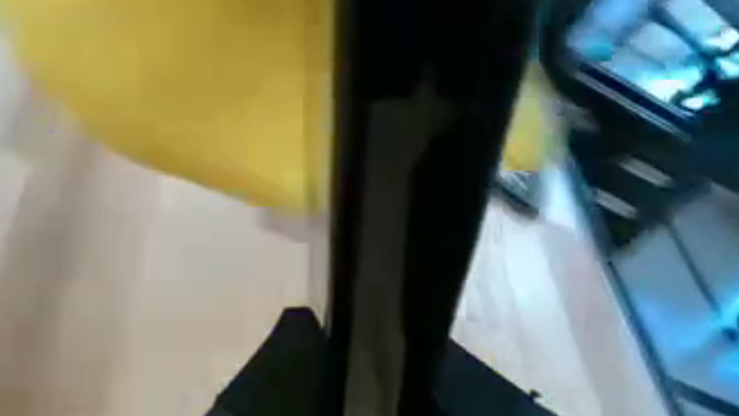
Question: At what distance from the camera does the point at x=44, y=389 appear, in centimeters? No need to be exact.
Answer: 20

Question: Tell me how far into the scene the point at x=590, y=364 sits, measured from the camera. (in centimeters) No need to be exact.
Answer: 38

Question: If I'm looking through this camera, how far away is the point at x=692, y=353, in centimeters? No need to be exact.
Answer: 252

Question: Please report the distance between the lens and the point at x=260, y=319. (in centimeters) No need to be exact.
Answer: 27

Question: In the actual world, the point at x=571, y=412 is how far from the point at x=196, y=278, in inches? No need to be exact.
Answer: 7

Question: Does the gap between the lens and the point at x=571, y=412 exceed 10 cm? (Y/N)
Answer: Y

